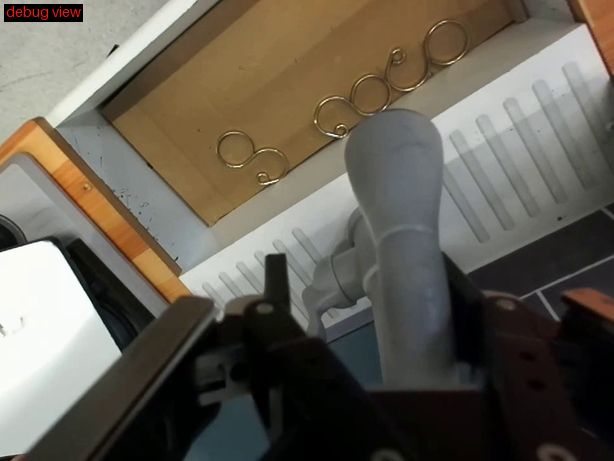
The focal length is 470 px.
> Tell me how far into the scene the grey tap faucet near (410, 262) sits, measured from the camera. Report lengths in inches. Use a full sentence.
The grey tap faucet near (410, 262) sits 5.5 in from the camera.
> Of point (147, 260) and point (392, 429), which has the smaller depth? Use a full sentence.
Of point (147, 260) and point (392, 429), the one in front from the camera's view is point (392, 429).
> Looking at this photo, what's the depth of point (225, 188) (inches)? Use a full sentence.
The distance from the camera to point (225, 188) is 16.8 in.
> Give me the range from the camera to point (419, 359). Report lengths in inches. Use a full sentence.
Point (419, 359) sits 5.0 in from the camera.
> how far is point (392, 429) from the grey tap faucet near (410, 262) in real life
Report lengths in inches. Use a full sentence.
In the real scene, the grey tap faucet near (410, 262) and point (392, 429) are separated by 2.8 in, point to point.
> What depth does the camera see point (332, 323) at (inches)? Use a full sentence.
The range from the camera to point (332, 323) is 14.7 in.
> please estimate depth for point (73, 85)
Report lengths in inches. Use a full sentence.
The depth of point (73, 85) is 34.3 in.
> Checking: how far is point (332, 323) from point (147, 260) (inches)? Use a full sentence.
Point (147, 260) lies at a distance from point (332, 323) of about 6.0 in.
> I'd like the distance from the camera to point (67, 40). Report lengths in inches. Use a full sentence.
The range from the camera to point (67, 40) is 33.0 in.
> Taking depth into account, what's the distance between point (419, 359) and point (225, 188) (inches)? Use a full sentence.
A string stretched from point (419, 359) to point (225, 188) would measure 12.8 in.
